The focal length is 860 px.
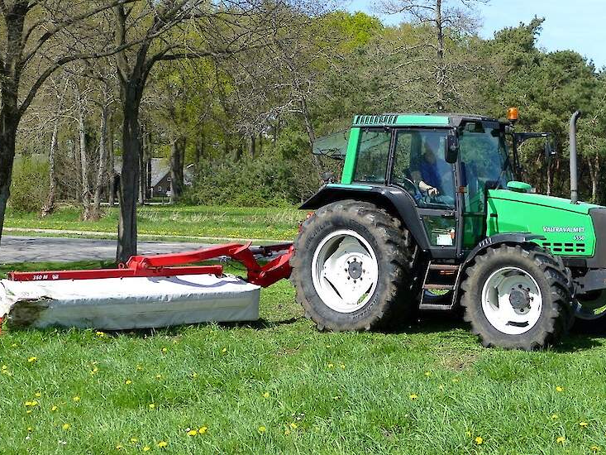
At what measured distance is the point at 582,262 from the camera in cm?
897

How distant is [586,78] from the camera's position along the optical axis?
47376mm

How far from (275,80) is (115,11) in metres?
3.39

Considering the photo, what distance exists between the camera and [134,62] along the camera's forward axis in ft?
57.4

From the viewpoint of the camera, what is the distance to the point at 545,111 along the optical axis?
44.6 meters

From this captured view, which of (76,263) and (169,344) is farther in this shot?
(76,263)

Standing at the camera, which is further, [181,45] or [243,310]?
[181,45]

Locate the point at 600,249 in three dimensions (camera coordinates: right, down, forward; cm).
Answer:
(303, 22, 885)

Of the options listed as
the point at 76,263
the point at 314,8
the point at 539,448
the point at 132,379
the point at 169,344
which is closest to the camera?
the point at 539,448

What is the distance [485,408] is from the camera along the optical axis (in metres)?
6.18

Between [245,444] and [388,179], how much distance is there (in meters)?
4.94

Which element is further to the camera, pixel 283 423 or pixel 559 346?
pixel 559 346

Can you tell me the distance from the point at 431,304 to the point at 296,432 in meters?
3.89

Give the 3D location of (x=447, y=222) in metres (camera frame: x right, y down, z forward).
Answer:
(1.59, -0.05, 9.54)

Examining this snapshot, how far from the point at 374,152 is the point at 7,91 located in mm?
7675

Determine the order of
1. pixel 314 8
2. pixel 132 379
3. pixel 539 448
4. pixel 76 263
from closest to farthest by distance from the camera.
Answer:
pixel 539 448 < pixel 132 379 < pixel 314 8 < pixel 76 263

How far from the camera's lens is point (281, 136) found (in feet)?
152

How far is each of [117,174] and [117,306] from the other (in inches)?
1727

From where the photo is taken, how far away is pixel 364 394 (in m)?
6.58

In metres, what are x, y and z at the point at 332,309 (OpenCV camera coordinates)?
(0.35, 0.96, 10.02)

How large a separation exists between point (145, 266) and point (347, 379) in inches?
152

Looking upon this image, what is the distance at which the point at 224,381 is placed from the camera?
7.22m

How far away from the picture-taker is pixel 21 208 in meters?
40.9
